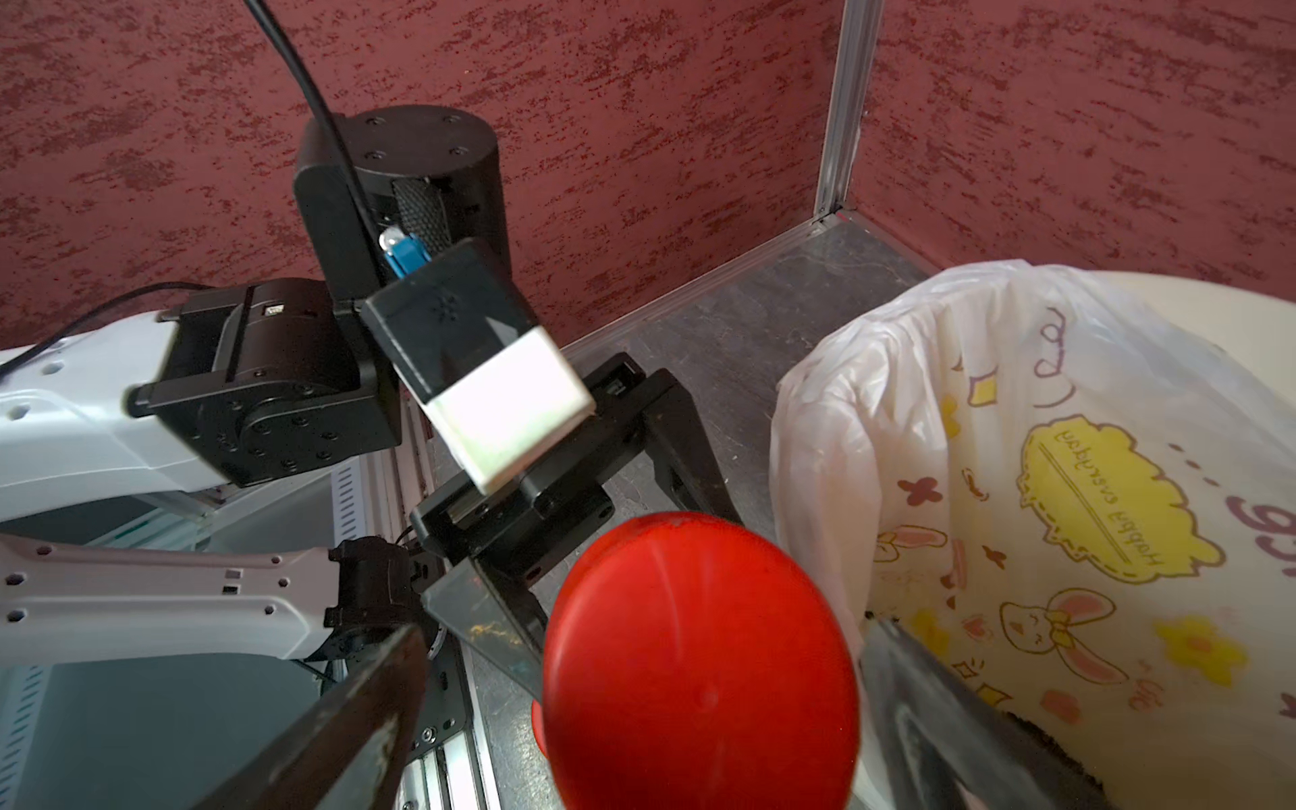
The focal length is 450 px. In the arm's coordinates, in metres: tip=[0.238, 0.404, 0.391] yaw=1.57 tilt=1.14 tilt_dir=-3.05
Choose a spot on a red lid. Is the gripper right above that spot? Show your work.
Red lid: at (699, 679)
Spot straight below the gripper: (643, 655)
Offset right in the image ~ 0.012 m
Offset up in the image ~ -0.005 m
Image right, in the arm's axes = (cos(yaw), sin(yaw)) = (cos(1.57), sin(1.57)) = (0.001, 1.000)
Image up, in the arm's axes = (-sin(yaw), cos(yaw)) = (-1.000, 0.001)
Move = offset right * image right + offset up * image up = 0.012 * (0.001, 1.000) + (-0.005) * (-1.000, 0.001) = (0.005, 0.012) m
Goal = tip + move = (0.238, 0.404) + (0.005, 0.012) = (0.243, 0.416) m
Distance to move = sqrt(0.005**2 + 0.012**2) = 0.013 m
Lined up (within 0.02 m)? 0.013 < 0.02, so yes
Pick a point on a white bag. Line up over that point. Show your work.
White bag: at (1033, 465)
Spot straight below the gripper: (643, 655)
Offset right in the image ~ 0.202 m
Offset up in the image ~ 0.119 m
Image right, in the arm's axes = (cos(yaw), sin(yaw)) = (cos(1.57), sin(1.57)) = (0.001, 1.000)
Image up, in the arm's axes = (-sin(yaw), cos(yaw)) = (-1.000, 0.001)
Move = offset right * image right + offset up * image up = 0.202 * (0.001, 1.000) + 0.119 * (-1.000, 0.001) = (-0.119, 0.202) m
Goal = tip + move = (0.238, 0.404) + (-0.119, 0.202) = (0.119, 0.606) m
Distance to move = sqrt((-0.119)**2 + 0.202**2) = 0.234 m
Already lined up (within 0.02 m)? 0.234 >= 0.02, so no
